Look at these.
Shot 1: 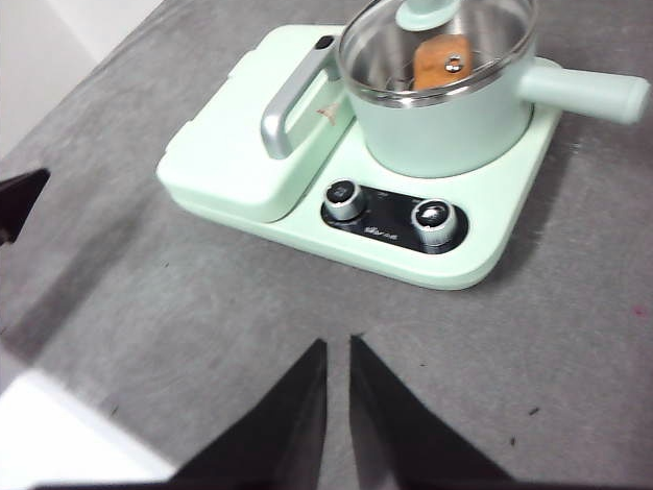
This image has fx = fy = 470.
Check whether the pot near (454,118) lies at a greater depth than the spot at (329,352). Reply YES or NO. NO.
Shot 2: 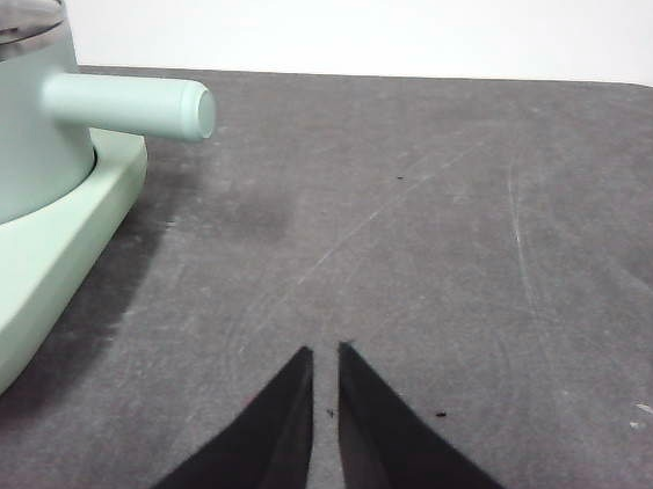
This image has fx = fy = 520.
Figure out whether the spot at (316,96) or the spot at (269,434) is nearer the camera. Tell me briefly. The spot at (269,434) sits closer.
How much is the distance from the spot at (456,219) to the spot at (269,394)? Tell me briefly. I get 0.324 m.
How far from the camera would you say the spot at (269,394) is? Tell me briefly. 0.097 m from the camera.
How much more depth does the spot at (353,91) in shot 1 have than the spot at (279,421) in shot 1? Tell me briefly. Close to 0.286 m.
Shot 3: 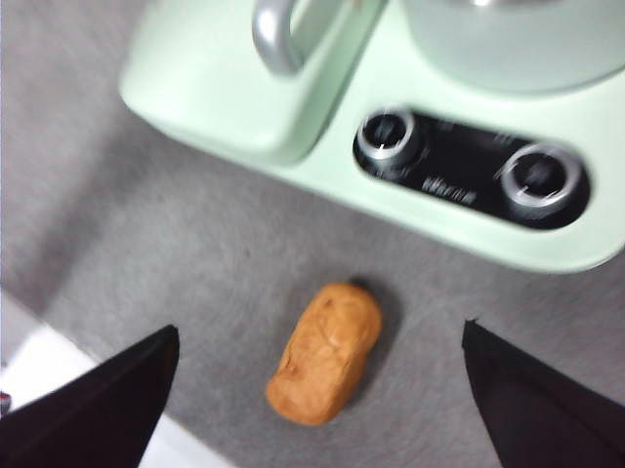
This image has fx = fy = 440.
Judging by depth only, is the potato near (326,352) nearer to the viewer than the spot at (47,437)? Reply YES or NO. NO.
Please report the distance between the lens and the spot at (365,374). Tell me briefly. I'd estimate 0.298 m.
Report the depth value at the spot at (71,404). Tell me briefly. Somewhere near 0.081 m.
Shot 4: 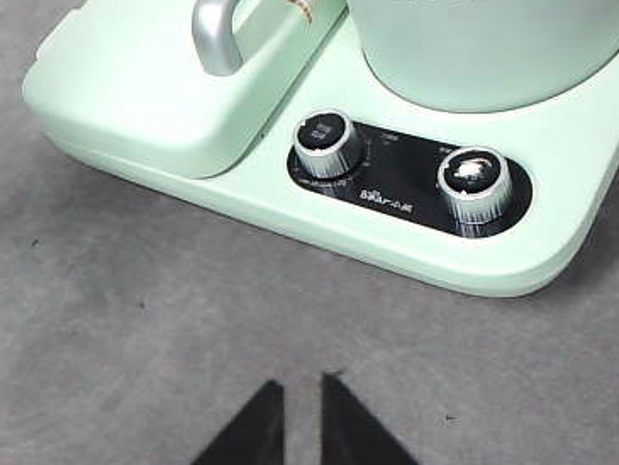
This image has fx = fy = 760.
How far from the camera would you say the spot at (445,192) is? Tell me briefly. 0.360 m.
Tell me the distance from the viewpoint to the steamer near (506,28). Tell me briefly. About 0.352 m.
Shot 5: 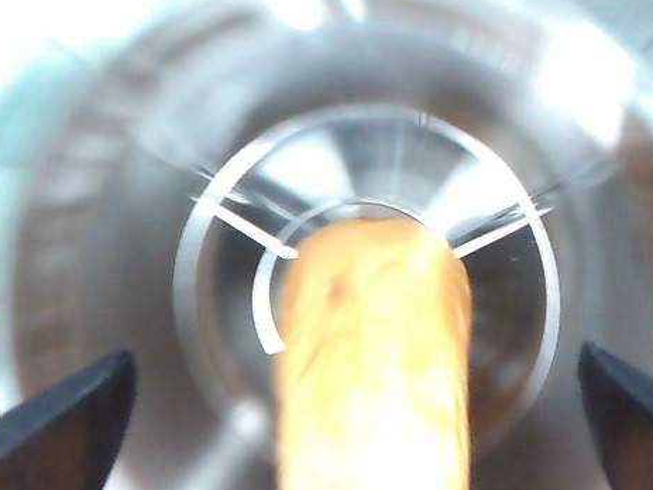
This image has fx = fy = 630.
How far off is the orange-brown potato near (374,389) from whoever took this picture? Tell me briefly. 0.134 m, roughly.
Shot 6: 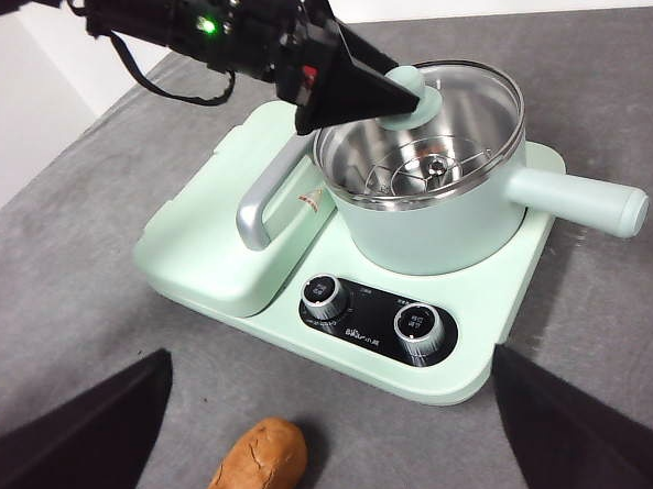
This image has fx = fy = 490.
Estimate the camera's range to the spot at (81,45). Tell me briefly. Somewhere near 1.264 m.
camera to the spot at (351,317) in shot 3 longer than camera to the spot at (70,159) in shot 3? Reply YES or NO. NO.
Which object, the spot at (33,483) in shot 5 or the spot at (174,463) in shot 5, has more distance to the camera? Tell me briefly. the spot at (174,463) in shot 5
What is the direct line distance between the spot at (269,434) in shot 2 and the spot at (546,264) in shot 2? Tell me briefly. About 0.316 m, straight-line.
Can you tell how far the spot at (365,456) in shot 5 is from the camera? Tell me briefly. It's 0.133 m away.
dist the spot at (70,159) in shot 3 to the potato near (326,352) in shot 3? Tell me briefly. Approximately 0.362 m.
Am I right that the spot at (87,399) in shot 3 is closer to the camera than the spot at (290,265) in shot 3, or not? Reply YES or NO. YES.
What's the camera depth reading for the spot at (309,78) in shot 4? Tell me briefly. Around 0.454 m.
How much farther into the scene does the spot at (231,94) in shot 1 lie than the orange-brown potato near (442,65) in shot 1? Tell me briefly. About 0.164 m.
